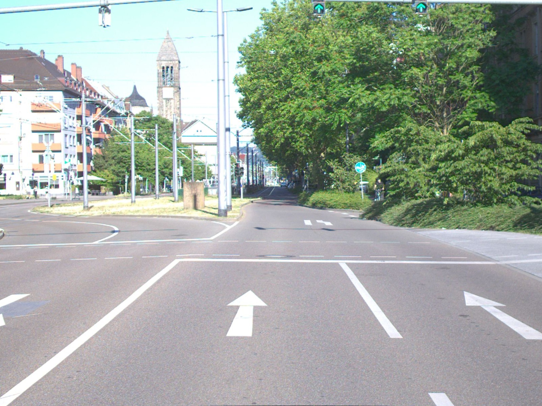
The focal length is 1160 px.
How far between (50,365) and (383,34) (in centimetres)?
5544

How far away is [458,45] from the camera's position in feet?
220

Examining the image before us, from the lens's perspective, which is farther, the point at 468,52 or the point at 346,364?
the point at 468,52

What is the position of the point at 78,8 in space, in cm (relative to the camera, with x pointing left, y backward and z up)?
(425, -2569, 427)

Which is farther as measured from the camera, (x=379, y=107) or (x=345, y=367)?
(x=379, y=107)

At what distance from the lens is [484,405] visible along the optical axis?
26.3 ft

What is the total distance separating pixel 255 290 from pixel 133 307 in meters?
2.46

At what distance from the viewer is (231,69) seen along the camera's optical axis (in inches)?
1863

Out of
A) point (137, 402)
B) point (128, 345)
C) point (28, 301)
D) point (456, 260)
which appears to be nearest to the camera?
point (137, 402)

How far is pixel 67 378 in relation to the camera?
8982 millimetres

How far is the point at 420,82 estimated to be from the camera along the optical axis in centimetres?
6747

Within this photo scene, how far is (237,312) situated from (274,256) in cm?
890

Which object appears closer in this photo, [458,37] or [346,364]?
[346,364]

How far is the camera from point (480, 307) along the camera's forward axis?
14.3 metres

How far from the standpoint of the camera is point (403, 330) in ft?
39.4

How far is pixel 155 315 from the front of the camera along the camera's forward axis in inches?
514

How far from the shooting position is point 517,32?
6941 cm

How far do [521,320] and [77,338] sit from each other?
196 inches

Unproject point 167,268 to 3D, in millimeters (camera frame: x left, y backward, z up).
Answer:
(1743, -19611, -1103)

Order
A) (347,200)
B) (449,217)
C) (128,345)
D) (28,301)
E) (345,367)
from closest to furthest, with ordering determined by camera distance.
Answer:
(345,367) → (128,345) → (28,301) → (449,217) → (347,200)

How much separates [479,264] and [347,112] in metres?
48.0

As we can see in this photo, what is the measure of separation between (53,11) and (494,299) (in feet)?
46.7

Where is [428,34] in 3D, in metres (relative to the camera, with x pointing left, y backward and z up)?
(-8.79, -64.74, 9.39)
